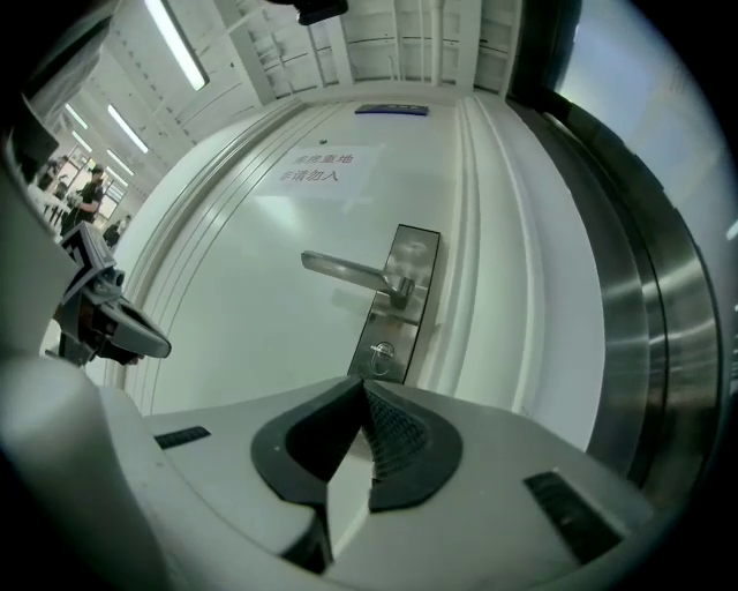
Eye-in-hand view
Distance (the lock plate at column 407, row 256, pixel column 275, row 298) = 8.8 inches
